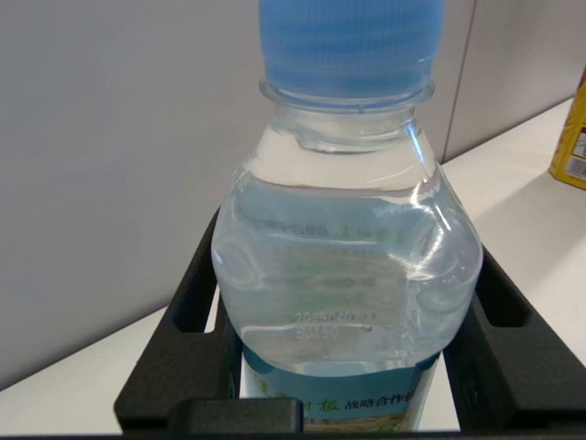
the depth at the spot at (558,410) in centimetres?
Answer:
approximately 6.6 centimeters
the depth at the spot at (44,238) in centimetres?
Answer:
approximately 19.2 centimeters
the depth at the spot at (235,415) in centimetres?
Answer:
approximately 6.5 centimeters
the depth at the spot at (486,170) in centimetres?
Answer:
approximately 36.6 centimeters
